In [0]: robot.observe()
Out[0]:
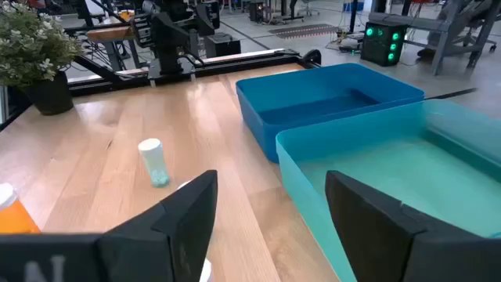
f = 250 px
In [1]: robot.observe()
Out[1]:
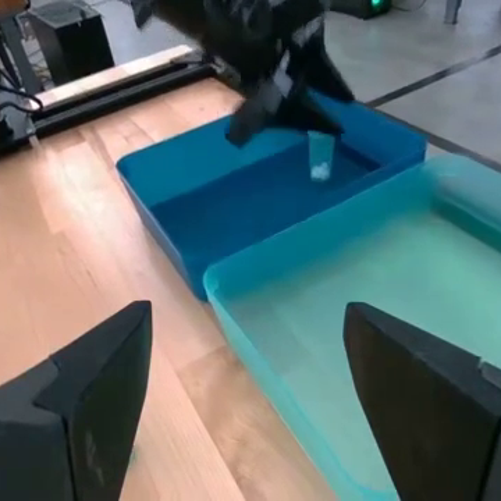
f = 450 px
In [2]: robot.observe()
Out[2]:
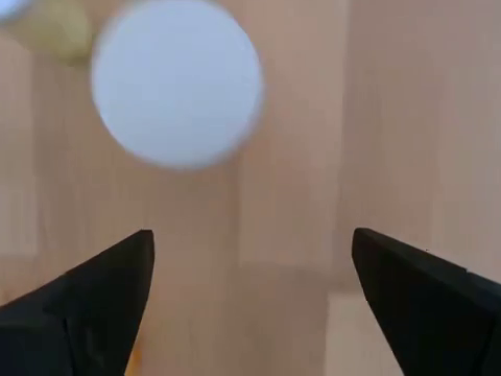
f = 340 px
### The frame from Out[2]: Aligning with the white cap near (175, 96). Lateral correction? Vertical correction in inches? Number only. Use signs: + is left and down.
0.9, -1.8

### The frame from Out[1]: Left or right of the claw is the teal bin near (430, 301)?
right

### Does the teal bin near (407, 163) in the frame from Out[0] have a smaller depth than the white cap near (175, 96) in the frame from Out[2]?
no

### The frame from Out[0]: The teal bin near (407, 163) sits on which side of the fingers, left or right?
right

